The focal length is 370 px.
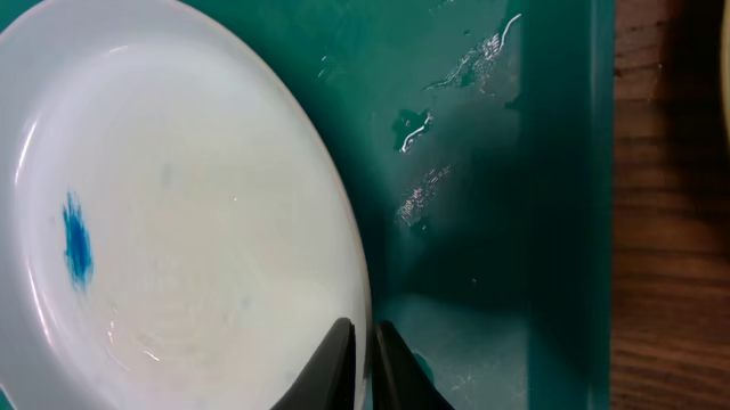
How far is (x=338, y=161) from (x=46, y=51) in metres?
0.115

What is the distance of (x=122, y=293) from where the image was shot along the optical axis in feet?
0.466

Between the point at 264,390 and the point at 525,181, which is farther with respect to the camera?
the point at 264,390

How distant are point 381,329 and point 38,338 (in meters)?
0.160

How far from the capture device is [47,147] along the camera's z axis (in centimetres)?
14.7

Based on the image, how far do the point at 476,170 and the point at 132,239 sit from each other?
0.124m

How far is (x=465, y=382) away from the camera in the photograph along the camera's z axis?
4.39 inches

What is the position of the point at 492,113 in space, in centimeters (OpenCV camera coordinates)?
(3.5, -2.4, 9.9)

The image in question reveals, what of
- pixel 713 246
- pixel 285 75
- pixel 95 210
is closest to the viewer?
pixel 713 246

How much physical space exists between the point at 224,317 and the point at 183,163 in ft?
0.178

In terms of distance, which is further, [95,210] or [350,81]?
[95,210]

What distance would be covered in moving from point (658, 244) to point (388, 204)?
0.069 metres

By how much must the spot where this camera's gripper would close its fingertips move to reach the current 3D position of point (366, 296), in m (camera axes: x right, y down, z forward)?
(0.002, -0.006, 0.019)

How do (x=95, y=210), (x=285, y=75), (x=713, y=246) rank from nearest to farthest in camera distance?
(x=713, y=246) < (x=285, y=75) < (x=95, y=210)

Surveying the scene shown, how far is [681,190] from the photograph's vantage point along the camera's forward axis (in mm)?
87

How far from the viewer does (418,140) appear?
106mm

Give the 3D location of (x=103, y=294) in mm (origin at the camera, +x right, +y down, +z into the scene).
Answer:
(-103, 36, 146)

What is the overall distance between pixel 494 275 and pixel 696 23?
2.94 inches

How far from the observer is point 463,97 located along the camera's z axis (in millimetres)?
101

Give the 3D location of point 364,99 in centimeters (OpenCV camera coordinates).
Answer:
(0.1, -3.1, 11.0)

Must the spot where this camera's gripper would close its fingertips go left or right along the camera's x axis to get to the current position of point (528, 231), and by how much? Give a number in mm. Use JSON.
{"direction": "right", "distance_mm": 45}

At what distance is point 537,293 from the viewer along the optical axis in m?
0.101

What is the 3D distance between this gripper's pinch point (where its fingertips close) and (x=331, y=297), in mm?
23

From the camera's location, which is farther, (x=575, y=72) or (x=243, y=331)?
(x=243, y=331)

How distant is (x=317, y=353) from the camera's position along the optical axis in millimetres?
73

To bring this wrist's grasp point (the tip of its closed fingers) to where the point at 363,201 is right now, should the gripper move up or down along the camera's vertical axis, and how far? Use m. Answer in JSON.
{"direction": "up", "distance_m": 0.036}

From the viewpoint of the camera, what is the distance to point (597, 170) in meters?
0.092
